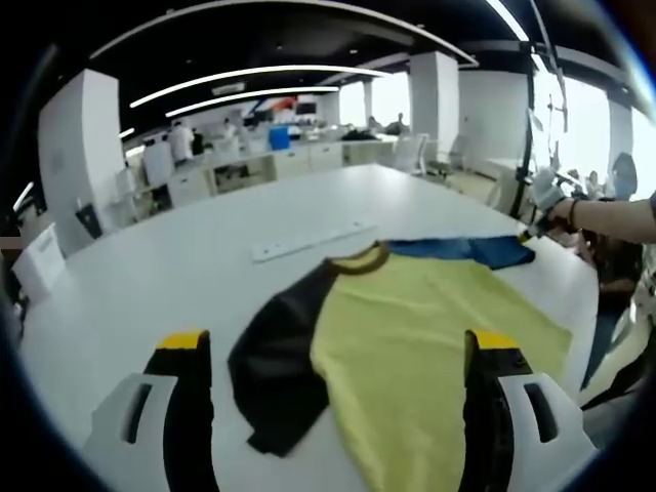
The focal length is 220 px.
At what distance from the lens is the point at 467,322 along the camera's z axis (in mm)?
256

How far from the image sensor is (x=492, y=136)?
10.668 feet

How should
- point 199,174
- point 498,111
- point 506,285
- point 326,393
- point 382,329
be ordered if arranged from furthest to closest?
point 498,111 → point 199,174 → point 506,285 → point 382,329 → point 326,393

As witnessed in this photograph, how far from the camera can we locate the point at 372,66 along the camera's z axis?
14.783 ft

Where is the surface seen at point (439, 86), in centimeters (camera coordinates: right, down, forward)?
(197.8, -296.3, 304.1)

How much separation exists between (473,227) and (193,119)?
727.3cm

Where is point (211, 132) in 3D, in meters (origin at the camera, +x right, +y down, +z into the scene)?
(-3.751, -3.275, 5.196)

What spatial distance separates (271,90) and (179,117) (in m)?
2.975

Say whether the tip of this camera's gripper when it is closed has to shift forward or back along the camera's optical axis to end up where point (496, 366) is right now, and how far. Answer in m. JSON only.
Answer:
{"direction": "back", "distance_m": 0.064}

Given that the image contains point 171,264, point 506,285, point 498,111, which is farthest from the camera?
point 498,111

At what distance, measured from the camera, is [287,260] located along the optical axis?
41.9 cm

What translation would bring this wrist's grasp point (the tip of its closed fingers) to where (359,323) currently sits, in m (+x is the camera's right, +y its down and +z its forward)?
(0.034, 0.061, 0.156)

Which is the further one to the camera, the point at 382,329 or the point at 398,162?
the point at 398,162

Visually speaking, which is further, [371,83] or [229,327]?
[371,83]

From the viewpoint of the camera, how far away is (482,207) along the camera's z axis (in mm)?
614

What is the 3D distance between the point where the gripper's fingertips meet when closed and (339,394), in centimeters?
13.0

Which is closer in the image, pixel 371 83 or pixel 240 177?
pixel 240 177

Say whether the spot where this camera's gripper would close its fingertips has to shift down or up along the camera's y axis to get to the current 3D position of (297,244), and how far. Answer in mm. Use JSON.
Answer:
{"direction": "up", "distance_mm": 44}

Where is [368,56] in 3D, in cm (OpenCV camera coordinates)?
(83.0, -470.7, 402.8)

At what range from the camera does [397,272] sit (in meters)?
0.366

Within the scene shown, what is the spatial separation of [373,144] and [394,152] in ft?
1.799

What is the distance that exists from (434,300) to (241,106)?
713.2 cm

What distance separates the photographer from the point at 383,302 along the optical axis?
1.014ft

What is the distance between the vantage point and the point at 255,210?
0.652 meters

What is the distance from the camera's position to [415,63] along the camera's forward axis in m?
3.173

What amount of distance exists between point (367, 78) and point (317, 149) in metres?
4.795

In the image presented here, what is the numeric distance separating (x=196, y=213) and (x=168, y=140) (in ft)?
12.584
